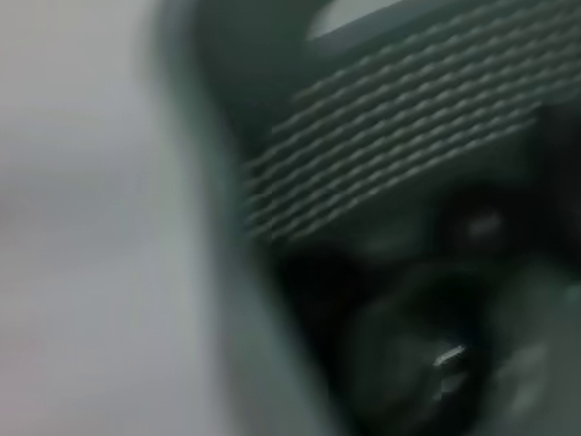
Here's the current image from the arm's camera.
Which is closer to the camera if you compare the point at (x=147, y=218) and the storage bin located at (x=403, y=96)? The storage bin located at (x=403, y=96).
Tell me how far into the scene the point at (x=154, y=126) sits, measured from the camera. ~520 mm.
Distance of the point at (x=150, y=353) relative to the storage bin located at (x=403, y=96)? ~149 mm.
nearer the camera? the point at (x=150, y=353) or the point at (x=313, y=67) The point at (x=313, y=67).
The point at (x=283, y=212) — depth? ~423 mm.
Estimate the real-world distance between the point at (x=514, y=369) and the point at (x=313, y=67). ~168 mm.
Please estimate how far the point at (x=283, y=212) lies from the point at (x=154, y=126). ~122 mm.
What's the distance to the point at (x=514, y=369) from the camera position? ~453 mm.
